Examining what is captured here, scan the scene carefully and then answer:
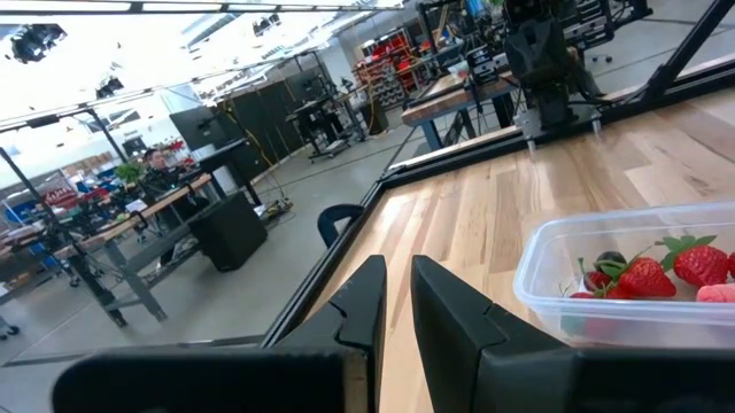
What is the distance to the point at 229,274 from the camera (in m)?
3.487

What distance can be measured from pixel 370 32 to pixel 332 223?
546.0 cm

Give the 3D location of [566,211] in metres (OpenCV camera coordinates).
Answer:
(0.239, 0.002, 0.452)

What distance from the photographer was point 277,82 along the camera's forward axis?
5.499 meters

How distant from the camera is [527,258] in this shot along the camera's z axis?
30.9cm

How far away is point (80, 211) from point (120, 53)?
2496mm

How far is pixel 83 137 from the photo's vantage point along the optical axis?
4.150 m

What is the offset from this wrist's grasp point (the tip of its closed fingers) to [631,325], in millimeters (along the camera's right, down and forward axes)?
(160, 56, 131)

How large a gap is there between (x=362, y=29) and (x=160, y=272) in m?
4.250

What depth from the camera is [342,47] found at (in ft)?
18.093

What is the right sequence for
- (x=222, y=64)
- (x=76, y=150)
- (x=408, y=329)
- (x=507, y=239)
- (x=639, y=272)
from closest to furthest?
(x=639, y=272) → (x=408, y=329) → (x=507, y=239) → (x=76, y=150) → (x=222, y=64)

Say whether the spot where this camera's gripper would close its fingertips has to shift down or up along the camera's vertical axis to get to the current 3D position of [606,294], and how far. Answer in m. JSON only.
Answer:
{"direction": "down", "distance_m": 0.046}

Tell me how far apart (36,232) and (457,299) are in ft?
16.750

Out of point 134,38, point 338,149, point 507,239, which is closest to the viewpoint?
point 507,239

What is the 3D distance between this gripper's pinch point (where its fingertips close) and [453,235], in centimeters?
42.3

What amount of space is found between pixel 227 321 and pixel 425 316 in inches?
112.74

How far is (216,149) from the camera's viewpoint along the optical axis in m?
4.145

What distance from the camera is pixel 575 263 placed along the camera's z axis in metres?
0.343

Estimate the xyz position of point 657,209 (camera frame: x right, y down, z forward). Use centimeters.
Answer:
(23.2, -0.1, 29.8)

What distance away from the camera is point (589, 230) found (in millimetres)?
325

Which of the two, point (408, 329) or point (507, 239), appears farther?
point (507, 239)

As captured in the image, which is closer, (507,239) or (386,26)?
(507,239)

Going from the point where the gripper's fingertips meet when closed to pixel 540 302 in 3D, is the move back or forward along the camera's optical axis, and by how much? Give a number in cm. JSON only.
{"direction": "forward", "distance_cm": 15.4}

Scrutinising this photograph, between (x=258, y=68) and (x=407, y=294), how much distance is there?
558.0 cm

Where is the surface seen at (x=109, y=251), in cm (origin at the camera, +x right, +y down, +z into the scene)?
(-209.6, 33.3, 296.5)

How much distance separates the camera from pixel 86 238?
3.090 meters

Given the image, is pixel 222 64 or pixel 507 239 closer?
pixel 507 239
